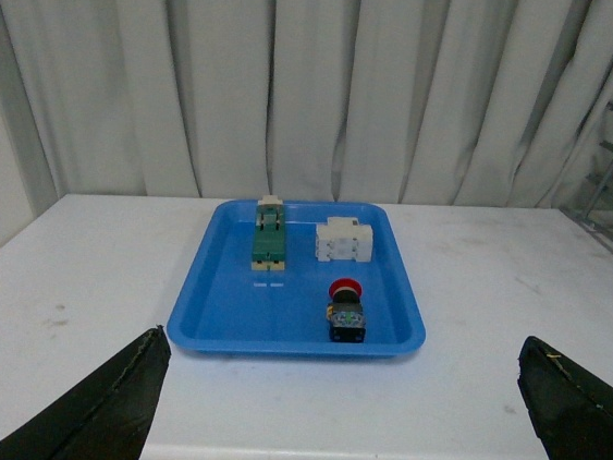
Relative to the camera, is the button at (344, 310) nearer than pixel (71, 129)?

yes

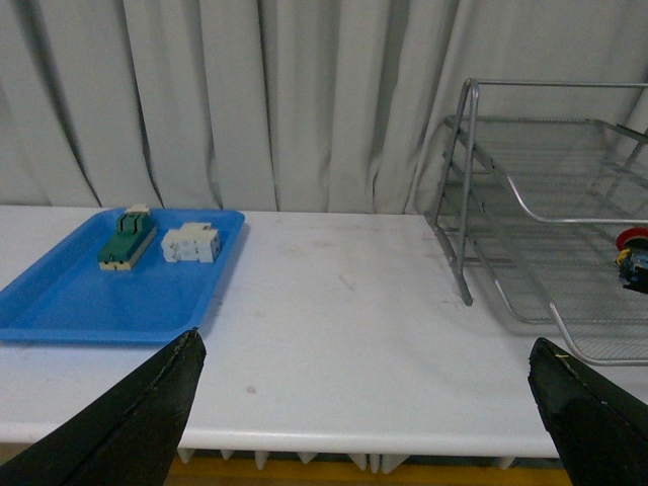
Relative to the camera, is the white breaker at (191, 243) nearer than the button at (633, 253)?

no

